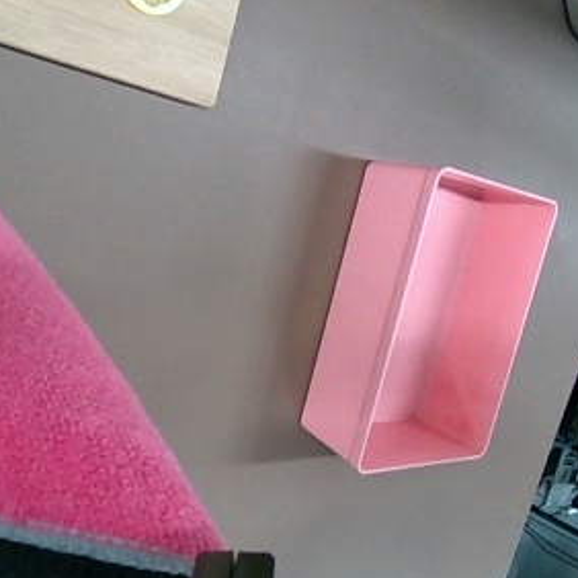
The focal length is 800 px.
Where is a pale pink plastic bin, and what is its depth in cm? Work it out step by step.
Location: (447, 244)
Opposite edges: (382, 469), (466, 176)
Apparent span = √((466 − 382)² + (469 − 176)²) = 305 px
Real span ≈ 35.5 cm
Distance from the camera = focal length × real span / apparent span = 800 × 35.5 / 305 = 93.1 cm
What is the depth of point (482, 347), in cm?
102.3
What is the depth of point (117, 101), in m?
0.634
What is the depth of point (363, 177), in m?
0.853
